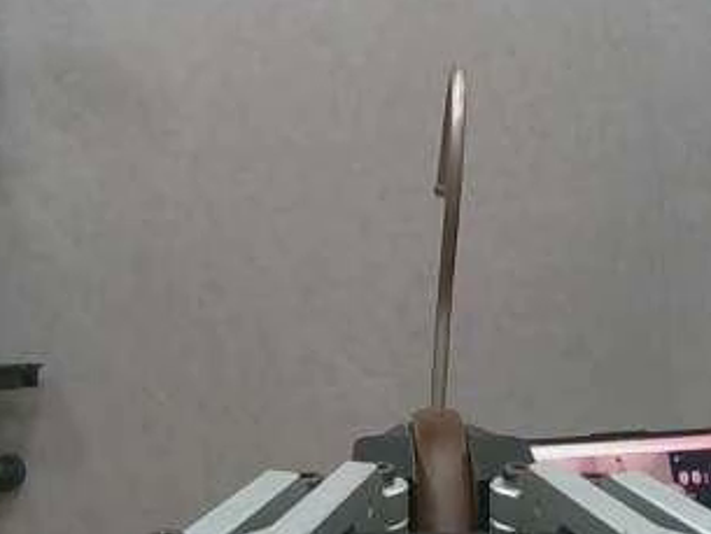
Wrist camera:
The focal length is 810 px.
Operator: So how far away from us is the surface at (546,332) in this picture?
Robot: Around 1.41 meters.
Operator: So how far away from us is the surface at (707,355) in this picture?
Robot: Around 1.42 meters.
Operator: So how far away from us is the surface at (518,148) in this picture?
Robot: Around 1.43 meters.
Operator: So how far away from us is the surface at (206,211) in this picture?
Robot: Around 1.42 meters.
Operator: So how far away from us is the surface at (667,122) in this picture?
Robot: Around 1.43 meters.
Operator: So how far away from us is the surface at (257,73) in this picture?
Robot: Around 1.43 meters.
